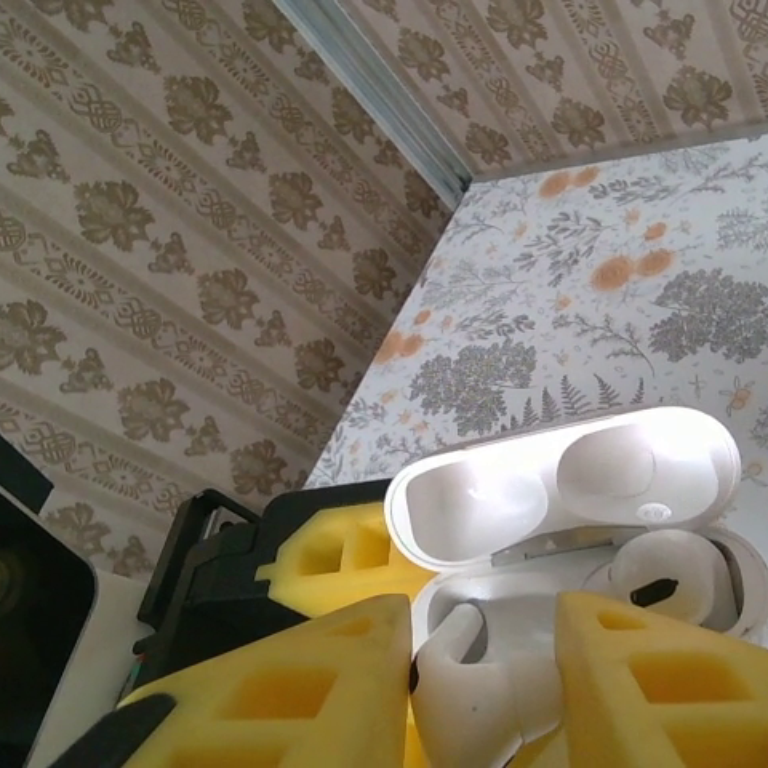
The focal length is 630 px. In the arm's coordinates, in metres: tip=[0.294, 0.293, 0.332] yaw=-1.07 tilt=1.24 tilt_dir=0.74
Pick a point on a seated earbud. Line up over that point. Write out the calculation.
Seated earbud: pixel (672, 578)
Spot straight below the gripper: (517, 639)
Gap right in the picture ~ 0.026 m
Gap up in the picture ~ 0.005 m
Picture right, in the arm's axes = (cos(yaw), sin(yaw)) = (cos(-1.07), sin(-1.07)) = (0.480, -0.877)
Picture up, in the arm's axes = (-sin(yaw), cos(yaw)) = (0.877, 0.480)
Move = gap right * picture right + gap up * picture up = 0.026 * (0.480, -0.877) + 0.005 * (0.877, 0.480) = (0.017, -0.020) m
Target = tip + move = (0.294, 0.293) + (0.017, -0.020) = (0.311, 0.273) m
Distance to move = sqrt(0.017**2 + (-0.020)**2) = 0.026 m
Lined up before the move (within 0.02 m)? 0.026 >= 0.02, so no
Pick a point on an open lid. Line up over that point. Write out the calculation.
Open lid: pixel (560, 480)
Spot straight below the gripper: (517, 639)
Gap right in the picture ~ 0.015 m
Gap up in the picture ~ 0.020 m
Picture right, in the arm's axes = (cos(yaw), sin(yaw)) = (cos(-1.07), sin(-1.07)) = (0.480, -0.877)
Picture up, in the arm's axes = (-sin(yaw), cos(yaw)) = (0.877, 0.480)
Move = gap right * picture right + gap up * picture up = 0.015 * (0.480, -0.877) + 0.020 * (0.877, 0.480) = (0.025, -0.004) m
Target = tip + move = (0.294, 0.293) + (0.025, -0.004) = (0.319, 0.289) m
Distance to move = sqrt(0.025**2 + (-0.004)**2) = 0.025 m
Lined up before the move (within 0.02 m)? 0.025 >= 0.02, so no
